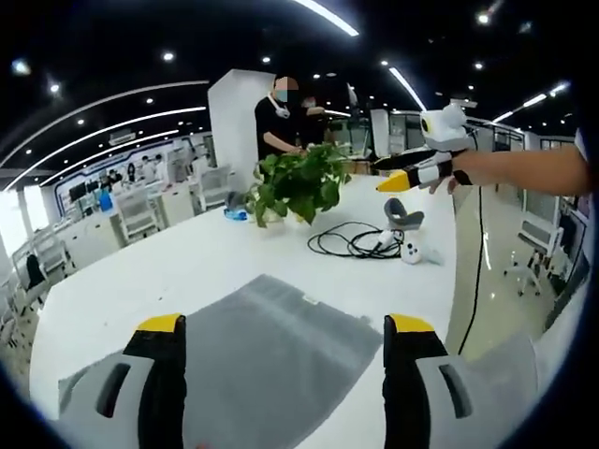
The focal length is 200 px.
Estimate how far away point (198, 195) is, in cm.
260.6
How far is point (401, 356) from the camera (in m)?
0.063
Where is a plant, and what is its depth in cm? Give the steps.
Location: (300, 184)
Endpoints: (290, 154), (303, 218)
Size in pixels = sqrt((303 - 290)^2 + (218 - 154)^2) = 65 px
Actual size ≈ 22.2 cm
Distance = focal length * actual size / size in pixels = 200 * 22.2 / 65 = 68.3 cm
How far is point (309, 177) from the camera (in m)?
0.604
